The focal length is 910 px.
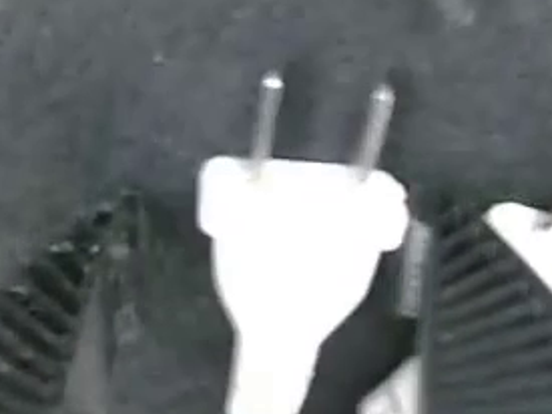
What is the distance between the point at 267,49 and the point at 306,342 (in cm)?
3.9

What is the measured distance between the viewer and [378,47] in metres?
0.103

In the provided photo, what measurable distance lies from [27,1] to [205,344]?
54mm

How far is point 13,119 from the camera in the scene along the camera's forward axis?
10.8 centimetres

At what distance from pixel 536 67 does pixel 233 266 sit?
43mm

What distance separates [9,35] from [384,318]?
6.2cm

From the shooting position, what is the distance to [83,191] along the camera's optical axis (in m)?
0.114

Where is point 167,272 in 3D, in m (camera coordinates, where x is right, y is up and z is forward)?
(-0.014, -0.009, 0.121)

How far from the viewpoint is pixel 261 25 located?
10.2 cm

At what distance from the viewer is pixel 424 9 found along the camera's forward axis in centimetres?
10.1

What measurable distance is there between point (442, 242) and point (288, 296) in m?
0.020

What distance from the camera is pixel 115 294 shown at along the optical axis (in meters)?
0.118

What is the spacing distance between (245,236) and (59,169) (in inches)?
0.97

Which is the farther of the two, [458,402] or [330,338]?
[330,338]

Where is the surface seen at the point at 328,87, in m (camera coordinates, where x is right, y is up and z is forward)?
(0.006, 0.014, 0.106)

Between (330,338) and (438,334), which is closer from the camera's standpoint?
(438,334)

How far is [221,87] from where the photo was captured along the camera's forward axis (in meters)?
0.106

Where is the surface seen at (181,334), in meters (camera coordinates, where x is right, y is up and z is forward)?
(-0.013, -0.017, 0.127)

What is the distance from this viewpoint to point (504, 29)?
0.334ft

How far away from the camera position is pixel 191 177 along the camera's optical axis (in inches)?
4.45
